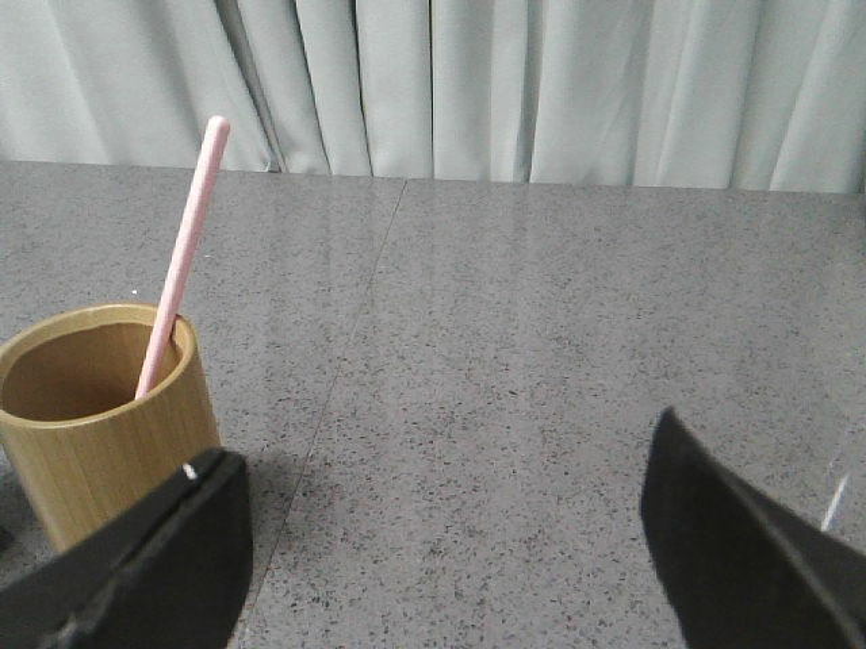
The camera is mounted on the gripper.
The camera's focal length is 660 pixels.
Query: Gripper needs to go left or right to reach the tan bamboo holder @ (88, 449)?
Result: Left for the tan bamboo holder @ (88, 449).
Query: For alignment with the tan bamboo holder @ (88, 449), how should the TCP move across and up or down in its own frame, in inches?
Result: To line the gripper up with the tan bamboo holder @ (88, 449) in its own frame, it should move 5.2 inches left and 2.6 inches down.
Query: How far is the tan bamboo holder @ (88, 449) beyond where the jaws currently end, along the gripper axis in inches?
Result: Around 4.7 inches forward.
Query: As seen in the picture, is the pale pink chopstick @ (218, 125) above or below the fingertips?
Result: In the picture, the pale pink chopstick @ (218, 125) is above the fingertips.
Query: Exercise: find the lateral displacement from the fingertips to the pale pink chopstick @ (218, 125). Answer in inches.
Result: 3.5 inches left to line up with the pale pink chopstick @ (218, 125).
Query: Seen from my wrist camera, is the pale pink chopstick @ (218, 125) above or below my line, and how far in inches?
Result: Nudge it 1.8 inches up.
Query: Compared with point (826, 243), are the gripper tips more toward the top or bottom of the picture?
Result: The gripper tips are nearer the bottom of the picture than point (826, 243).
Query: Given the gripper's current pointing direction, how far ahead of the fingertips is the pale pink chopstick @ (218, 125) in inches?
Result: Still 7.0 inches.
